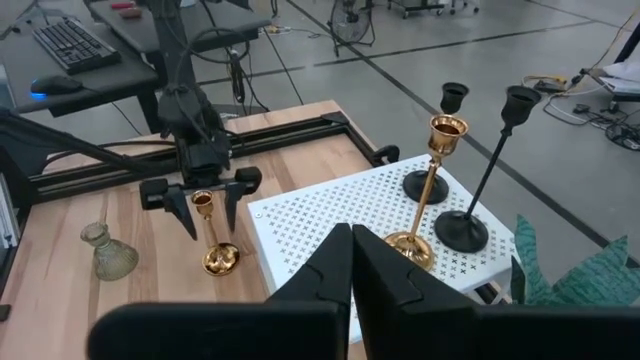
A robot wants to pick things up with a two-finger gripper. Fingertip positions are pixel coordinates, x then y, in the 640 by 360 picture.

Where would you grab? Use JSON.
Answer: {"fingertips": [[87, 256], [115, 230]]}

